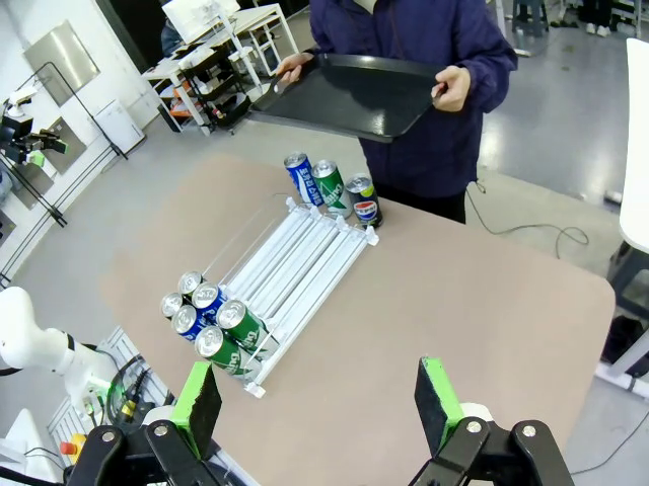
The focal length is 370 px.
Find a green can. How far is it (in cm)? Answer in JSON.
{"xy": [235, 319], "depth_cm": 54.8}
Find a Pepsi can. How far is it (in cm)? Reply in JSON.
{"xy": [361, 189], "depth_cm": 66.9}
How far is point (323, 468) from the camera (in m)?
0.504
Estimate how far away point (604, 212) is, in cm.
150.8
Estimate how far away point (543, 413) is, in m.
0.443
